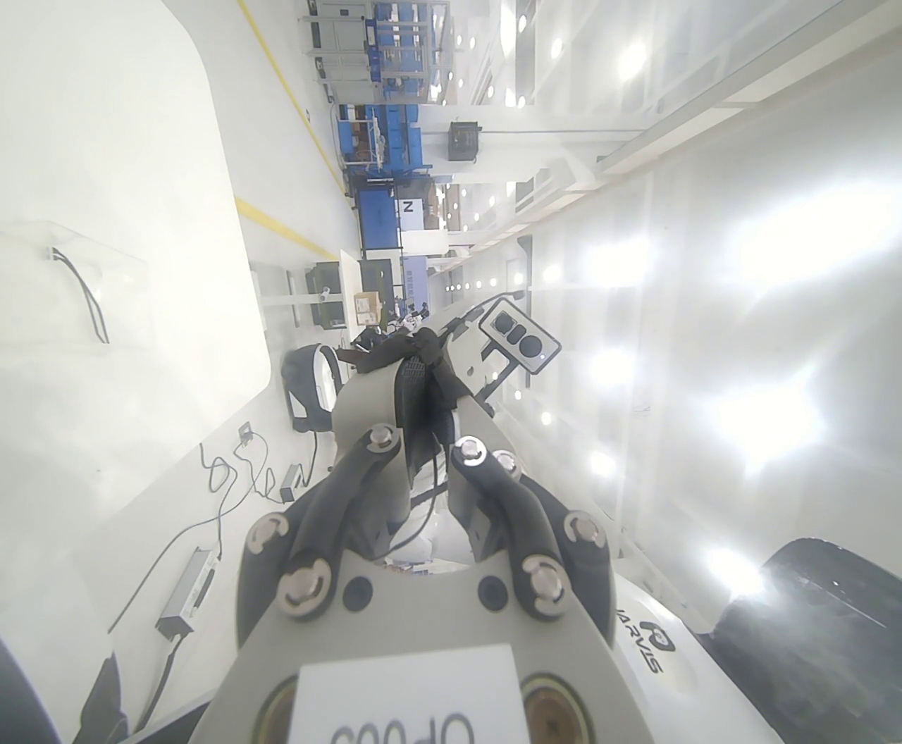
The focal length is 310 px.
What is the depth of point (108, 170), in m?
0.342
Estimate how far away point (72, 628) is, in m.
0.552
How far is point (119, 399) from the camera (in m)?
0.331
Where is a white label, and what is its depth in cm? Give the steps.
Location: (461, 696)
Edges: (297, 694), (520, 694)
Apparent span = 520 - 297 = 223 px
True span ≈ 3.6 cm
Depth = focal length · true span / apparent span = 310 · 3.6 / 223 = 5.0 cm
